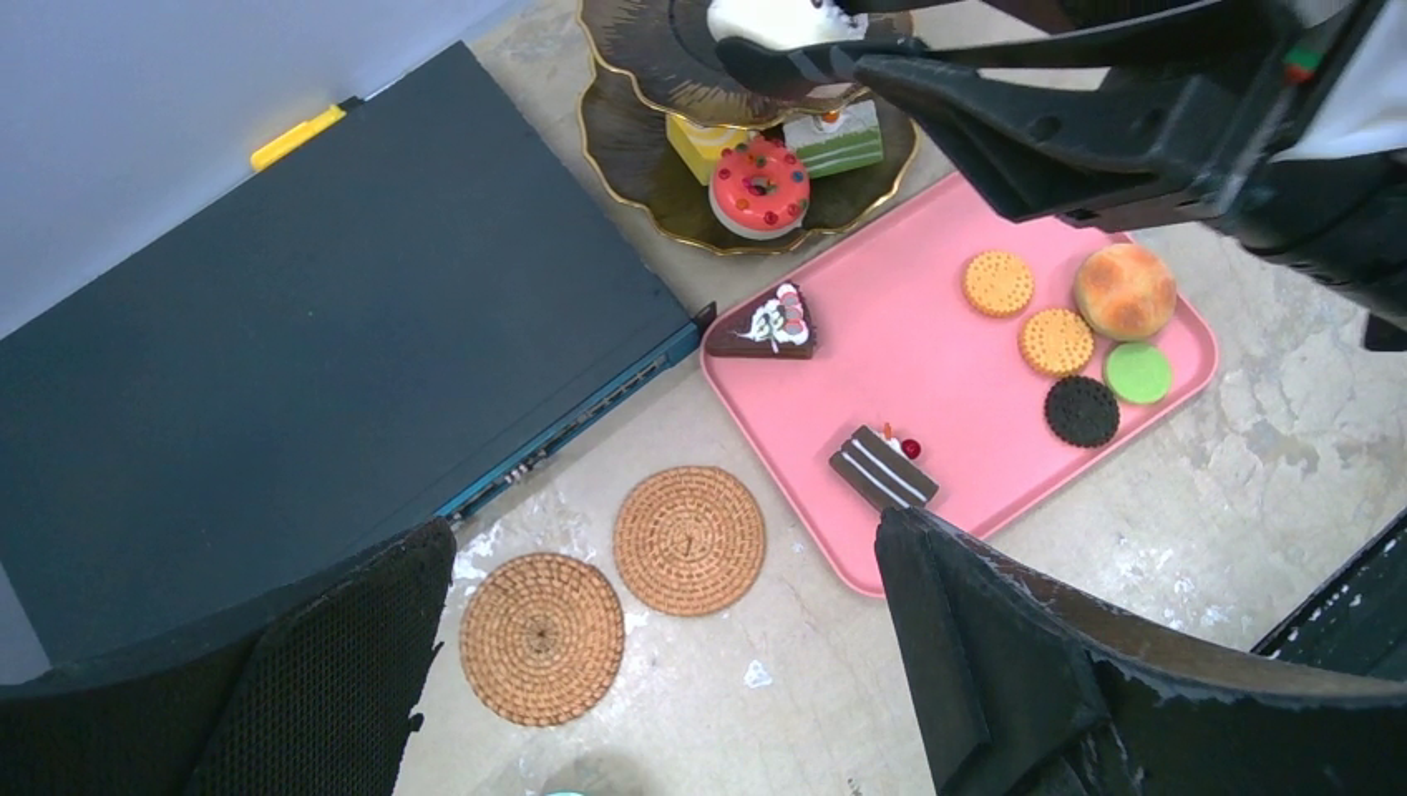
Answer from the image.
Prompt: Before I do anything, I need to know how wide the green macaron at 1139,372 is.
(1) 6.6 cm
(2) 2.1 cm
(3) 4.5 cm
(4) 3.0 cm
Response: 3

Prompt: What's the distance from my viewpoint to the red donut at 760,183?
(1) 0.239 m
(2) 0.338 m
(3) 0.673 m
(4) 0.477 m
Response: 4

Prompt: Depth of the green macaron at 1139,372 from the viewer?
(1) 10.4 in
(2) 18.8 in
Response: 2

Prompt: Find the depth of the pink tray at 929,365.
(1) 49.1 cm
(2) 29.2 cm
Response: 1

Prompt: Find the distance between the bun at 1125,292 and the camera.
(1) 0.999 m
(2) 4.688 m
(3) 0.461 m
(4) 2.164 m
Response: 3

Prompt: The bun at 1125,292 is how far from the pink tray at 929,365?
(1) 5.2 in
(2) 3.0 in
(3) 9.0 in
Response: 1

